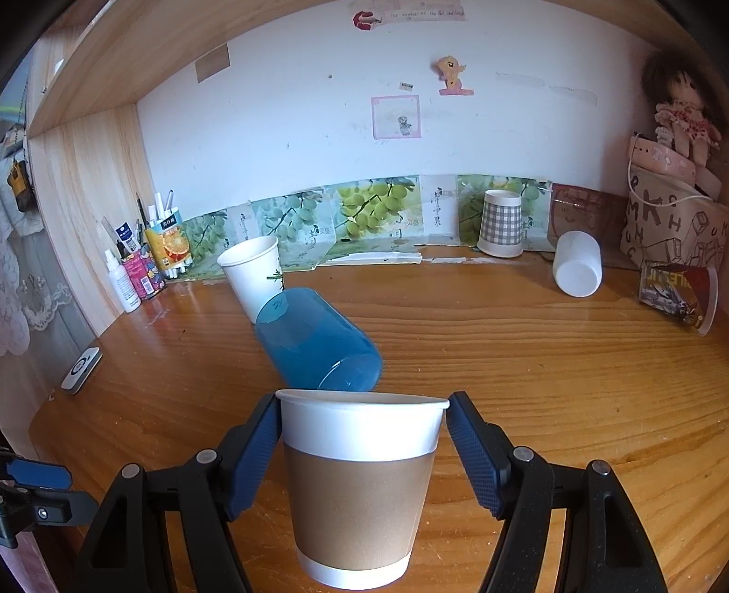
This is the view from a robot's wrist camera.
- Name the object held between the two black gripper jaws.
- a white and brown paper cup
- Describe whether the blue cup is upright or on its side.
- The blue cup is lying on its side.
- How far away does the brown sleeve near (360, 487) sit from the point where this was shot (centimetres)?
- Approximately 7.6 centimetres
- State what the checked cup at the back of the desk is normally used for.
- holding drinks
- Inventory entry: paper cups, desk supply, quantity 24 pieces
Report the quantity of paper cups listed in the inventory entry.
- The entry lists 24 pieces.
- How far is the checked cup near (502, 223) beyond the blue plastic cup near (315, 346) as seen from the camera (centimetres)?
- Approximately 16.2 centimetres
